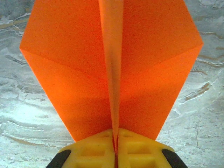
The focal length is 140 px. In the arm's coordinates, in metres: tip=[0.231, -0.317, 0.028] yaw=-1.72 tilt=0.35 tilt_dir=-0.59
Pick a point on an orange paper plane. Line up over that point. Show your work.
Orange paper plane: pixel (67, 59)
Going straight down, the gripper lands at: (113, 127)
Error right in the picture ≈ -0.028 m
Error up in the picture ≈ 0.050 m
Picture right, in the arm's axes = (cos(yaw), sin(yaw)) = (cos(-1.72), sin(-1.72)) = (-0.149, -0.989)
Picture up, in the arm's axes = (-sin(yaw), cos(yaw)) = (0.989, -0.149)
Move = error right × picture right + error up × picture up = -0.028 × (-0.149, -0.989) + 0.050 × (0.989, -0.149) = (0.054, 0.020) m
Target = tip + move = (0.231, -0.317) + (0.054, 0.020) = (0.285, -0.297) m
Length of the move = √(0.054² + 0.020²) = 0.058 m
Lined up to begin with (within 0.02 m)? 0.058 ≥ 0.02, so no
